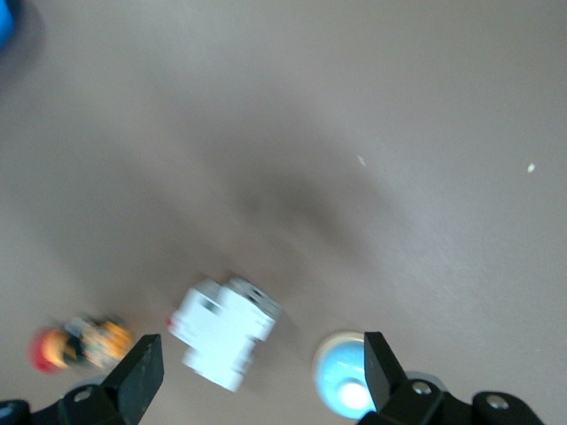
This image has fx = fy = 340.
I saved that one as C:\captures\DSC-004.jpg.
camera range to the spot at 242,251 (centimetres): 30.6
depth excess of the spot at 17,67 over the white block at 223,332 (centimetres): 6.0
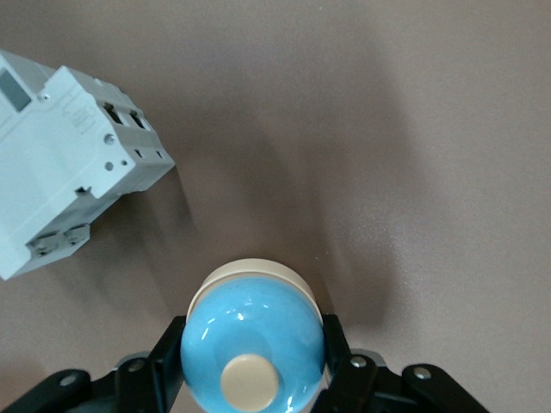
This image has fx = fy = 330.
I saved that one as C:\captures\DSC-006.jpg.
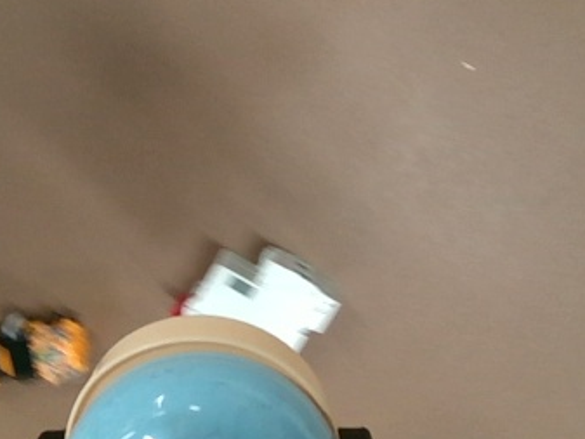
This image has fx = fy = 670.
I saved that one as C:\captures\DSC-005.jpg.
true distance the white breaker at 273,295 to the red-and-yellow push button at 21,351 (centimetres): 15.0
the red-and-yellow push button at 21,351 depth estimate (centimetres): 37.8
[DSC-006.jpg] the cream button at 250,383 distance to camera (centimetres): 11.5
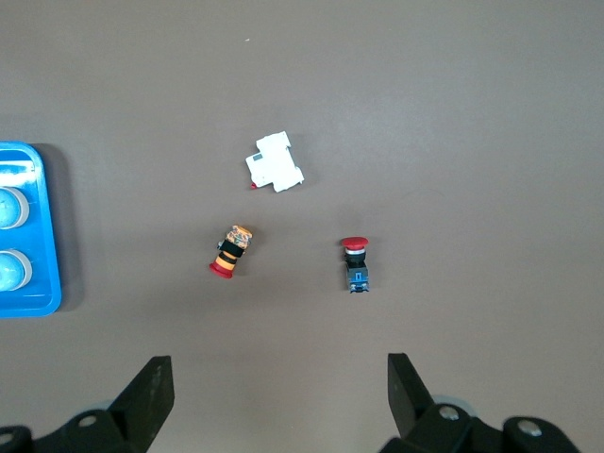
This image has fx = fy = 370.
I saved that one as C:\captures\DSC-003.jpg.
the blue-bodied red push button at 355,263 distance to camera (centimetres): 53.3
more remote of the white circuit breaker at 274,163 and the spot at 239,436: spot at 239,436
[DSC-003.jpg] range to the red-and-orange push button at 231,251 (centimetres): 53.6
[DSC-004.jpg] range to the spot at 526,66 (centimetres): 25.9
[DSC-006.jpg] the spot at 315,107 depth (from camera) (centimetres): 14.1
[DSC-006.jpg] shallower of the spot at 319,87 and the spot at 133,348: spot at 319,87
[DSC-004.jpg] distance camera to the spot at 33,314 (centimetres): 34.8
